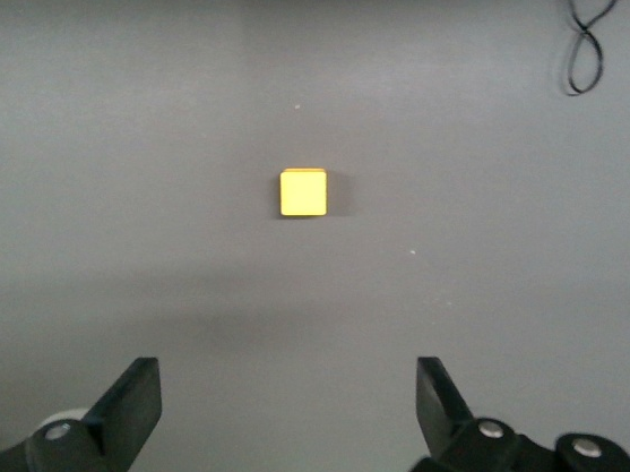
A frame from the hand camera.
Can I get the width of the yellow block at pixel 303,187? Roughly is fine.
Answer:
about 5 cm
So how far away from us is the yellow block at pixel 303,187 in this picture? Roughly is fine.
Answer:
about 52 cm
